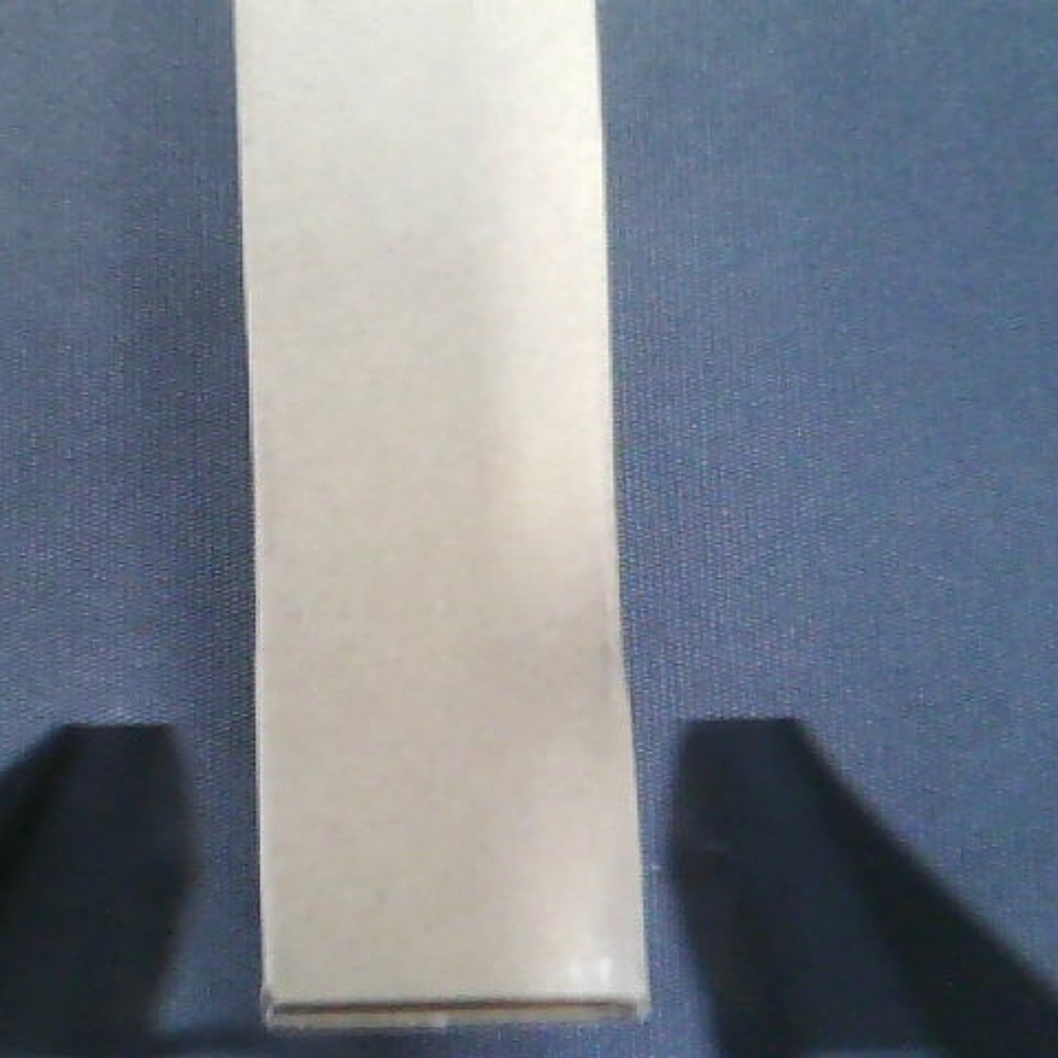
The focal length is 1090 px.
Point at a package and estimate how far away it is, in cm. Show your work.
Position in the image: (437, 508)
Endpoints: (253, 516), (614, 505)
Apparent span = sqrt((614 - 253)**2 + (516 - 505)**2) = 361 px
Real span ~ 4.2 cm
Depth = focal length * real span / apparent span = 1090 * 4.2 / 361 = 12.7 cm
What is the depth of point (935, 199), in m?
0.31
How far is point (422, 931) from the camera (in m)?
0.12
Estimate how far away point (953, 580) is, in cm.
30.2
